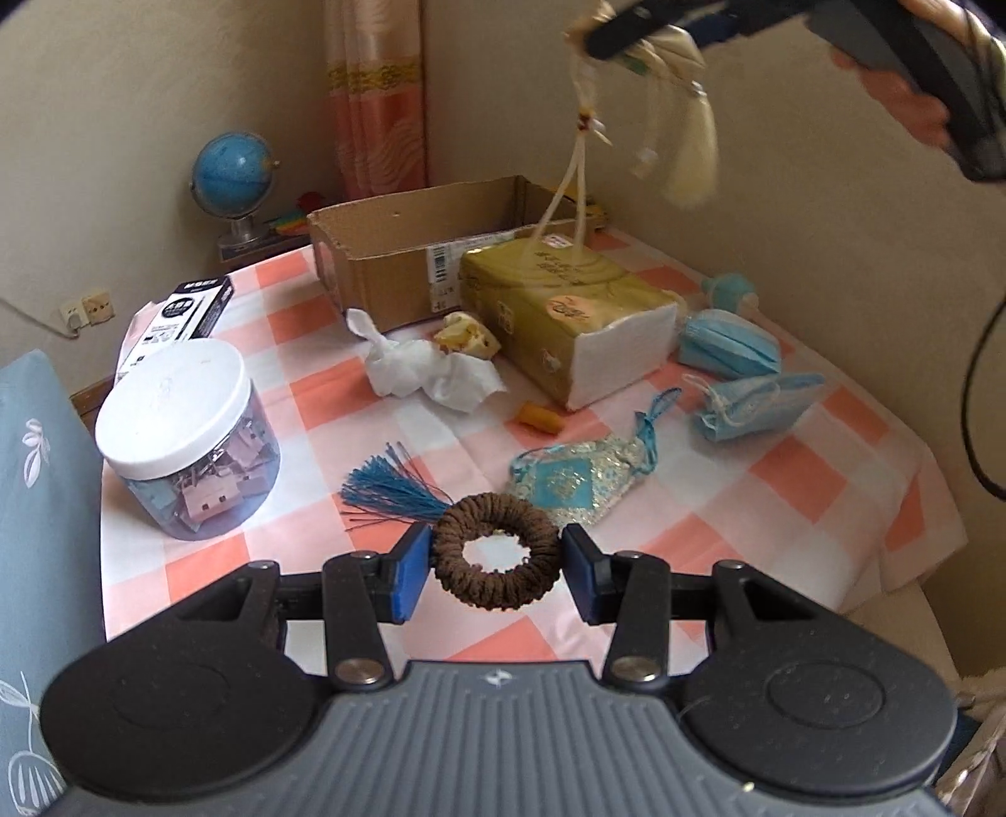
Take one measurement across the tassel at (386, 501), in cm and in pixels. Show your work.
Physical size ≈ 3.7 cm
Edges: (369, 518), (419, 473)
Size in pixels = √((419 - 369)² + (518 - 473)²) = 67 px
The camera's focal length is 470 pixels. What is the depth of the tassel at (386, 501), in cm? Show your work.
Distance = focal length · physical size / size in pixels = 470 · 3.7 / 67 = 26.0 cm
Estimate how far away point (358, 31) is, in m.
0.604
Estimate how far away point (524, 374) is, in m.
0.323
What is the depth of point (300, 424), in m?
0.289
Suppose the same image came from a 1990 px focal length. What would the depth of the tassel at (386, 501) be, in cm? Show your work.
Distance = focal length · physical size / size in pixels = 1990 · 3.7 / 67 = 109.9 cm
